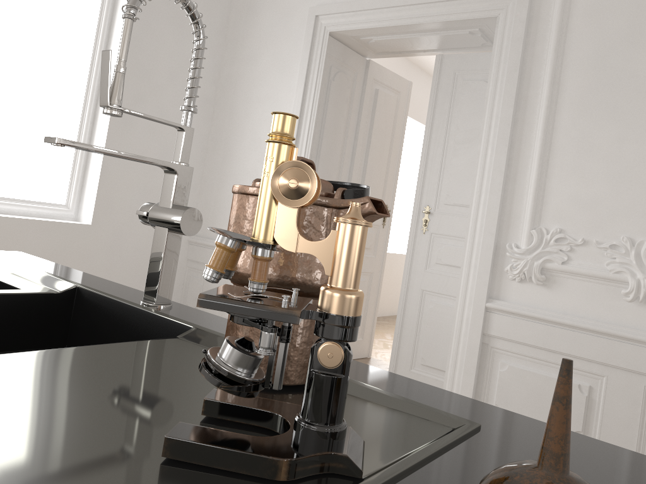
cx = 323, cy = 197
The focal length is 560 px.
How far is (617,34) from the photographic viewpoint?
9.30 feet

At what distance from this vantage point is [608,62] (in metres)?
2.85

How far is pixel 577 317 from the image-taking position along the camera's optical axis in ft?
9.06

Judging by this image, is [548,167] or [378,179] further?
[378,179]

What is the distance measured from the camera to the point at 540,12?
10.1 ft

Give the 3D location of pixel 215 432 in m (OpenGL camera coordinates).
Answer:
(-0.09, -0.19, -0.46)

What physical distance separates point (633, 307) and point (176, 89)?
3.30 m

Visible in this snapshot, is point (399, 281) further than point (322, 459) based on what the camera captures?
Yes

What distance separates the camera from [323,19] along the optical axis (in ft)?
12.9

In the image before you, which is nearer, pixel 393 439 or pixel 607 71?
pixel 393 439

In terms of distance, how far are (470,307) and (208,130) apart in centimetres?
252

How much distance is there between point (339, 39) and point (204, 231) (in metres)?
1.80

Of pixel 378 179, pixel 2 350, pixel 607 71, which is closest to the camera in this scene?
pixel 2 350

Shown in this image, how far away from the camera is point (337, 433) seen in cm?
47

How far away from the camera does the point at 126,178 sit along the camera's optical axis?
3933 millimetres

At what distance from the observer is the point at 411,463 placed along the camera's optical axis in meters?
0.49

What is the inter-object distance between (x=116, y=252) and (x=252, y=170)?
1128mm

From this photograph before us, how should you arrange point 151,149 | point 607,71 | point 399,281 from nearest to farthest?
point 607,71, point 151,149, point 399,281

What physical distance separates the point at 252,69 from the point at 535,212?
2.42 meters

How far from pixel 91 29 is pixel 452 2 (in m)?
2.44

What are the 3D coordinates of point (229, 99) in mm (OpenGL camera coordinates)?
(-738, 779, -4423)

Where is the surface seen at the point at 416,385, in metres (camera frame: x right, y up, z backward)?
(0.13, -0.26, -0.76)

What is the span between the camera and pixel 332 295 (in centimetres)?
48
